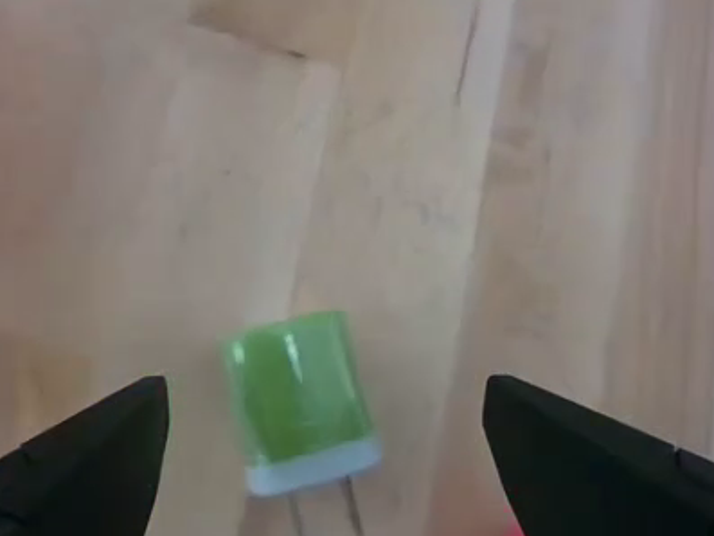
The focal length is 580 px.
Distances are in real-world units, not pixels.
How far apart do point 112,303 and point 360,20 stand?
10.3cm

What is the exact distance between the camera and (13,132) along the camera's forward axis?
137 millimetres

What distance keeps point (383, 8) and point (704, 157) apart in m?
0.103

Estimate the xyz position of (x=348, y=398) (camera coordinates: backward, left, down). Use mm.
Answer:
(-120, 2, 27)

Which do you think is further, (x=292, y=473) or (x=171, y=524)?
(x=171, y=524)

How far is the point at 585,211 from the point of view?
173mm

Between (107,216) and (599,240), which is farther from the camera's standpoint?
(599,240)

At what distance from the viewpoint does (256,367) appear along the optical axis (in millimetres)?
115

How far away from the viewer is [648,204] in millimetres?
178

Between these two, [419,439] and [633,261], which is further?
[633,261]

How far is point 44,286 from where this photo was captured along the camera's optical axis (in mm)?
132

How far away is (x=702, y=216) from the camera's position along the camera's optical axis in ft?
0.597

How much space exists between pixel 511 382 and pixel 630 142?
106 millimetres

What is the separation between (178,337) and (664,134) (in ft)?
0.494

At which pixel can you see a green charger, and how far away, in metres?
(303, 403), 0.115 metres

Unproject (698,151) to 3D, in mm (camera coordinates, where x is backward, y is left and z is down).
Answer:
(-186, -99, -34)

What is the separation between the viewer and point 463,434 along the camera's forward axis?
15.2 cm

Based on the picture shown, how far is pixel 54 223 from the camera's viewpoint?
136mm
